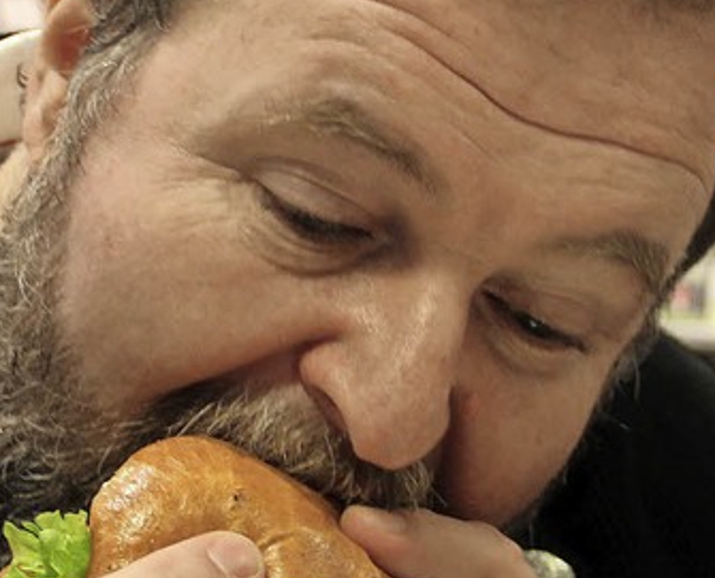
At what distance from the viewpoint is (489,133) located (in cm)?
121

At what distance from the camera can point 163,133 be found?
127 centimetres

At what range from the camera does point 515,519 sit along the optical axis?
4.91 feet

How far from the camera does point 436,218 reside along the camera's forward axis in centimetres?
119

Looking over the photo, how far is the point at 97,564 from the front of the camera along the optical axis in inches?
40.1

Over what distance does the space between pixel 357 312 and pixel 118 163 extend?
26 centimetres

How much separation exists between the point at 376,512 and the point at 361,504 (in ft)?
0.10

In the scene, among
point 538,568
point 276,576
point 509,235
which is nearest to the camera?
point 276,576

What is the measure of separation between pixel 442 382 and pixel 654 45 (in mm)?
343

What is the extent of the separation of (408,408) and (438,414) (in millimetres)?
36

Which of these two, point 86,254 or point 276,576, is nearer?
point 276,576

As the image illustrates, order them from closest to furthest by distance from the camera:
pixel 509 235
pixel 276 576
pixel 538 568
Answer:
pixel 276 576 < pixel 509 235 < pixel 538 568

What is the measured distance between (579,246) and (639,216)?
0.06m

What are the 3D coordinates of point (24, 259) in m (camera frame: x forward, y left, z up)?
(1.38, 0.30, 0.03)

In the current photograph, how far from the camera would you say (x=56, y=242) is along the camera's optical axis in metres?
1.33

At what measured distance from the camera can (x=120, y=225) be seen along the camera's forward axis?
4.16 feet

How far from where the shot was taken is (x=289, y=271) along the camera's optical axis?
1201 millimetres

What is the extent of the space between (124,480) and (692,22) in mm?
618

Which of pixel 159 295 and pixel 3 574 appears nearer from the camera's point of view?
pixel 3 574

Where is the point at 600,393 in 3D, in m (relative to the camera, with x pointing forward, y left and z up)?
(1.52, -0.24, -0.10)

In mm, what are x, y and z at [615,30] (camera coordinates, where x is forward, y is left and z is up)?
(1257, -205, 205)

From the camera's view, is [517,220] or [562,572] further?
[562,572]

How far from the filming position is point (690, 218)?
1.39m
